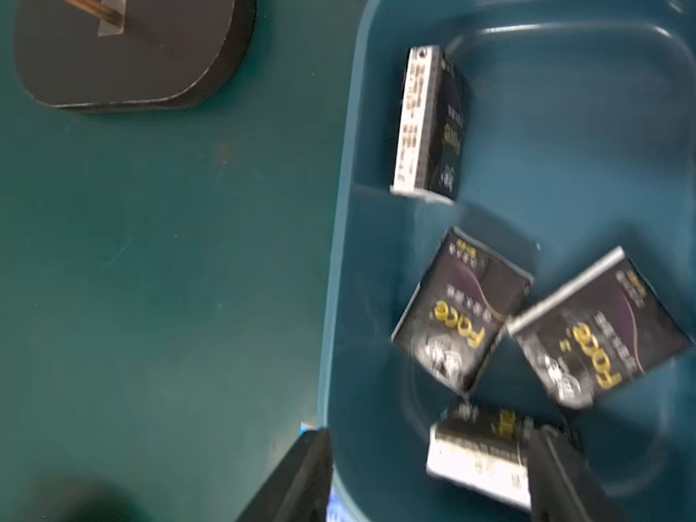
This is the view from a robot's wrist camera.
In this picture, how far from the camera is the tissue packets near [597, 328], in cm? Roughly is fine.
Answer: 17
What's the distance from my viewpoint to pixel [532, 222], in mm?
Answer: 205
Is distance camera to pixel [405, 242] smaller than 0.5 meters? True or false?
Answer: True
